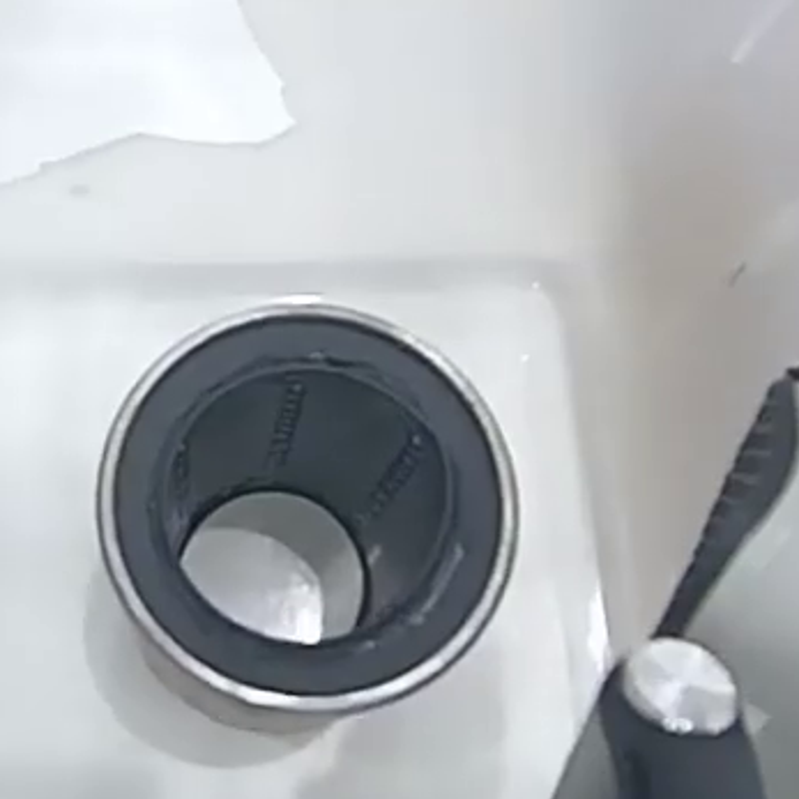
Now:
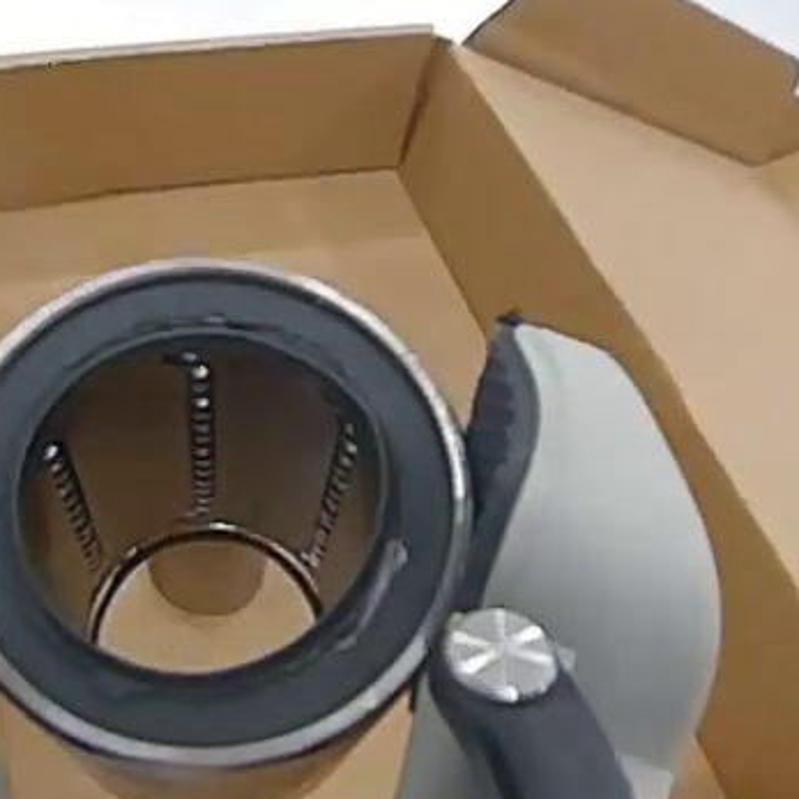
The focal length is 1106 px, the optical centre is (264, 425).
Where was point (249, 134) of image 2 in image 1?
out of view
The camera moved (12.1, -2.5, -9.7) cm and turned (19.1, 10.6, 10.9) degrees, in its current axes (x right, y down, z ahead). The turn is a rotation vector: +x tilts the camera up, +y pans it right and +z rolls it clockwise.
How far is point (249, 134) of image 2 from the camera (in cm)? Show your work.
Same point in image 1: out of view, so can't triangulate
Depth by eye ≈ 43.3 cm
